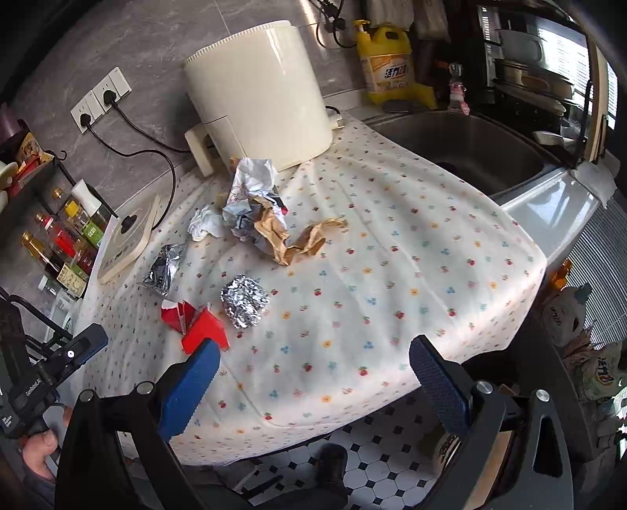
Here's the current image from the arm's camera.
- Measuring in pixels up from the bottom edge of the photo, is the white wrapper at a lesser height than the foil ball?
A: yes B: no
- B: no
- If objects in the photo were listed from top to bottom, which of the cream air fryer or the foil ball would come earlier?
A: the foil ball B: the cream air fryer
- B: the cream air fryer
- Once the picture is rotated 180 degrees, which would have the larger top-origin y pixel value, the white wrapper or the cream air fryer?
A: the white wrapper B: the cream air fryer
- B: the cream air fryer
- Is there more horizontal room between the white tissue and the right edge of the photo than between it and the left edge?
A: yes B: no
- A: yes
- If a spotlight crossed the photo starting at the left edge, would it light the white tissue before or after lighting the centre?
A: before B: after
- A: before
